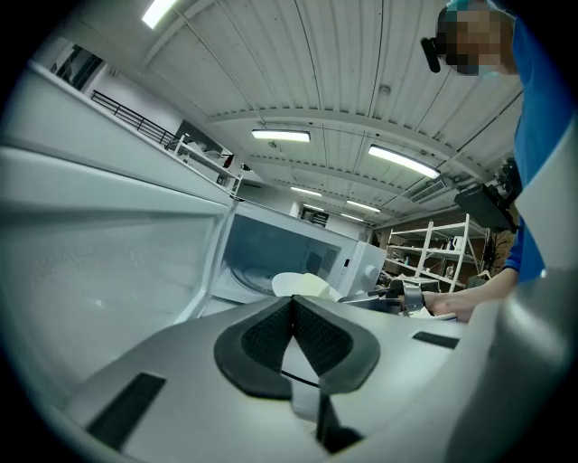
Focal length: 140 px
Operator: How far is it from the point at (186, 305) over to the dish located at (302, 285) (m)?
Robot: 0.205 m
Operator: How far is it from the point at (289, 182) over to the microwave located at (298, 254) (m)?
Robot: 4.419 m
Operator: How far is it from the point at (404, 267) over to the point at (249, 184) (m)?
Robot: 5.432 m
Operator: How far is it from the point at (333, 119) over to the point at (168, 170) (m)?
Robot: 2.380 m
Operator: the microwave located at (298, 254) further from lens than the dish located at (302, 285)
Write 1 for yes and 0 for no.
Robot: 1
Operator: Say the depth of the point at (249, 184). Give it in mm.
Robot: 4686 mm
